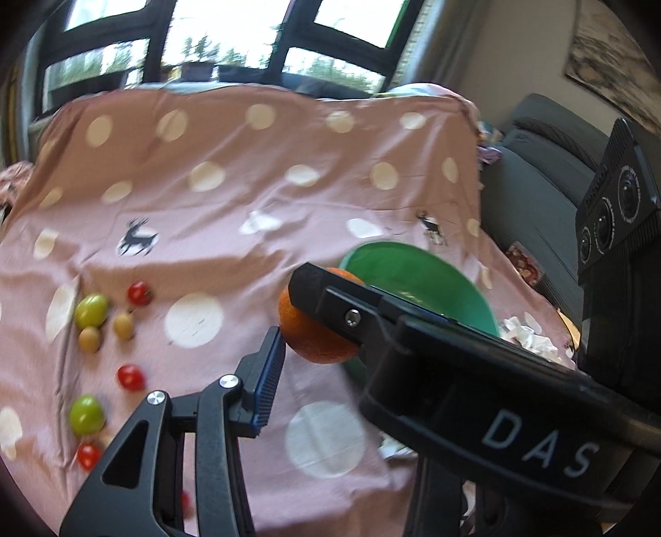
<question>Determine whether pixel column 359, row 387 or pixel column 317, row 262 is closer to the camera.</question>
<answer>pixel column 359, row 387</answer>
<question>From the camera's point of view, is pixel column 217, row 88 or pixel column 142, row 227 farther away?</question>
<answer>pixel column 217, row 88</answer>
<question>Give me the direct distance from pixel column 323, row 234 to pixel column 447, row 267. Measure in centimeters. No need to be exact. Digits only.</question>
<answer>20</answer>
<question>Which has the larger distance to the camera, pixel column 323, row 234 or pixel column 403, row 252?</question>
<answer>pixel column 323, row 234</answer>
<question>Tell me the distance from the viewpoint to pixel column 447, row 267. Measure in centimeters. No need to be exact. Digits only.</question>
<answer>32</answer>
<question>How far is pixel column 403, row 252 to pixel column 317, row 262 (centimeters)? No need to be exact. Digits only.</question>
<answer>11</answer>
